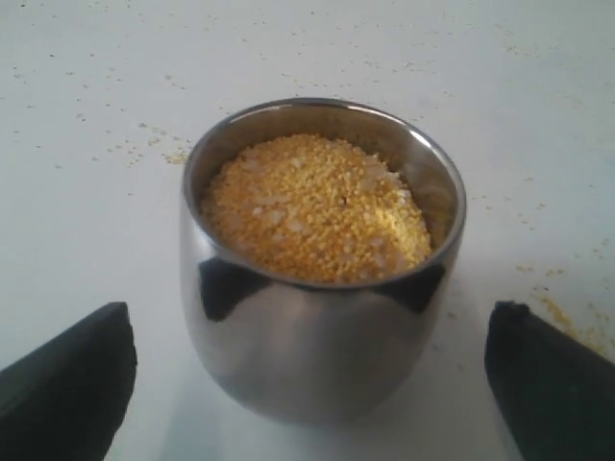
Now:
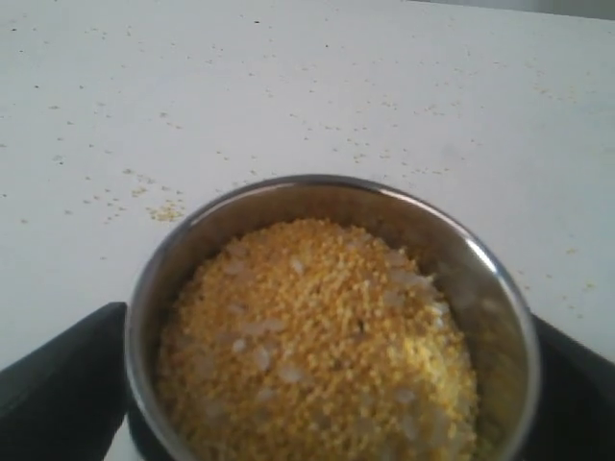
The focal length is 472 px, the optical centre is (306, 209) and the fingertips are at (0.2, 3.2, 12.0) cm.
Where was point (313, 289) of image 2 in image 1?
[309, 177]
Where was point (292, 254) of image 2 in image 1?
[292, 156]
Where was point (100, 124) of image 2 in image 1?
[112, 86]
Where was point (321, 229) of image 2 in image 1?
[313, 140]
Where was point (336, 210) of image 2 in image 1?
[325, 128]
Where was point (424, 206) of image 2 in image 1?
[390, 117]
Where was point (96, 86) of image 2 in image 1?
[105, 54]
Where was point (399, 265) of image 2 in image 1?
[372, 164]
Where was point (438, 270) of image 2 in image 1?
[403, 169]
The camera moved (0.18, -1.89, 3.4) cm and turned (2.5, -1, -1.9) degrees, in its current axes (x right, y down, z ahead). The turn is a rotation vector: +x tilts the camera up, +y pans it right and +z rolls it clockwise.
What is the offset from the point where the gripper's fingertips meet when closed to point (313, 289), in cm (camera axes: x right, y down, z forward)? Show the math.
Same point in image 1: (309, 177)
Lens distortion: small
Corrected for the turn = (309, 177) rotated by (-2.5, 1, 1.9) degrees = (318, 198)
Shift in y = 198 - 289 = -91 px
Pixels from centre = 198 - 209 = -11 px
Depth = (focal length * move down - pixels from centre * move ahead) / shift = (472 * (-1.89) - (-11) * 3.4) / (-91) = (-892.08 - (-37.4)) / (-91) = -854.68 / (-91) = 9.4 cm
Right of the camera = (x - centre x) * depth / focal length = (313 - 306) * 9.4 / 472 = 0.1 cm
Down from the camera = (y - centre y) * depth / focal length = (289 - 209) * 9.4 / 472 = 1.6 cm
Offset = (right, down, depth) - fingertips = (0.1, 1.6, 9.4) - (0.2, 3.2, 12.0) = (-0.1, -1.6, -2.6) cm
Is that point where the fingertips would close? no
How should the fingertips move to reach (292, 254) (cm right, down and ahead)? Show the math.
Same point in image 1: (292, 156)
Lens distortion: small
Corrected for the turn = (292, 156) rotated by (-2.5, 1, 1.9) degrees = (302, 176)
Shift in y = 176 - 254 = -78 px
Pixels from centre = 176 - 209 = -33 px
Depth = (focal length * move down - pixels from centre * move ahead) / shift = (472 * (-1.89) - (-33) * 3.4) / (-78) = (-892.08 - (-112.2)) / (-78) = -779.88 / (-78) = 10.0 cm
Right of the camera = (x - centre x) * depth / focal length = (292 - 306) * 10.0 / 472 = -0.3 cm
Down from the camera = (y - centre y) * depth / focal length = (254 - 209) * 10.0 / 472 = 1.0 cm
Offset = (right, down, depth) - fingertips = (-0.3, 1.0, 10.0) - (0.2, 3.2, 12.0) = (-0.5, -2.2, -2.0) cm
Is that point where the fingertips would close? no
